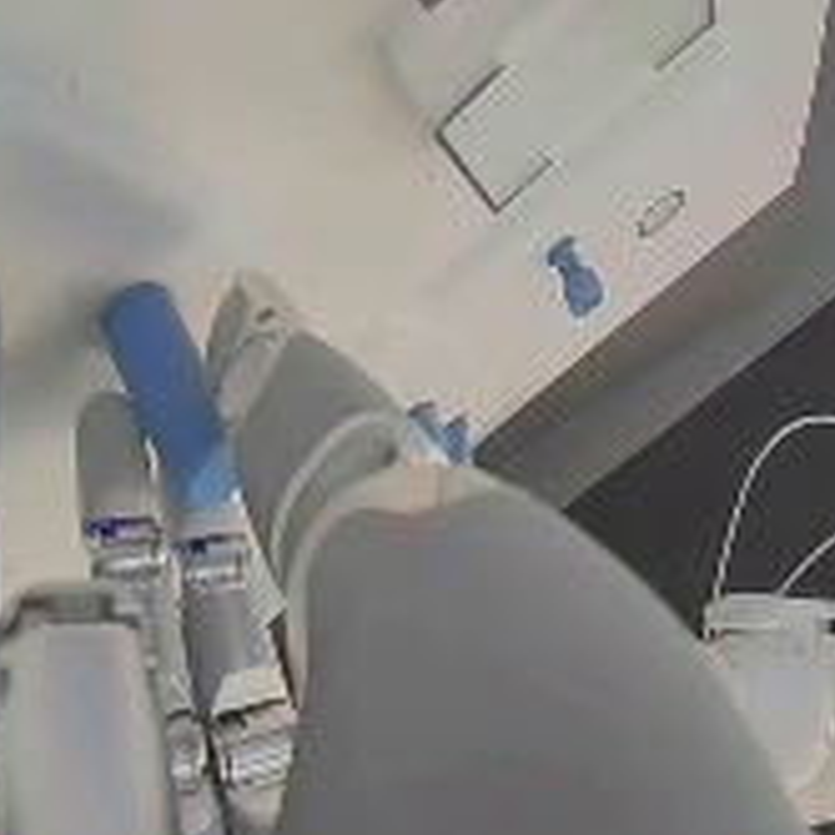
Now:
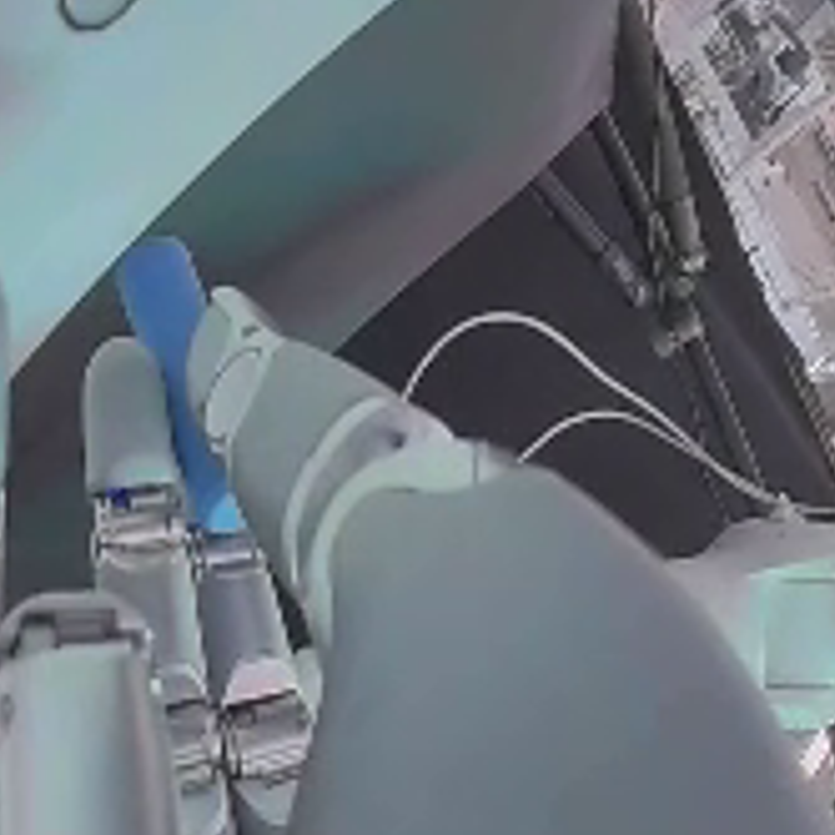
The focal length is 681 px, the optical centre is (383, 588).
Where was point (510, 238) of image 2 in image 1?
[822, 341]
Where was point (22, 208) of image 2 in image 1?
[560, 322]
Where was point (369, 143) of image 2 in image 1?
[740, 276]
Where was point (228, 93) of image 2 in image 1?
[677, 256]
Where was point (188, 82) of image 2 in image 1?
[661, 252]
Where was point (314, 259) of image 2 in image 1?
[667, 365]
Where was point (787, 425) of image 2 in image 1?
out of view
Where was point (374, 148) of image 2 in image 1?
[743, 280]
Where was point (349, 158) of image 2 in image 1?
[725, 287]
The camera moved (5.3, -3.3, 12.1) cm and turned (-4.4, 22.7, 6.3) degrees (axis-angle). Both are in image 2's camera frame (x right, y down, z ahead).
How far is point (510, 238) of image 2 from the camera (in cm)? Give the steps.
In image 1: (822, 341)
Lens distortion: too large to triangulate
Depth ~ 65.1 cm
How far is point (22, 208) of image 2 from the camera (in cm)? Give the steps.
In image 1: (560, 322)
Lens distortion: too large to triangulate
Depth ~ 16.5 cm
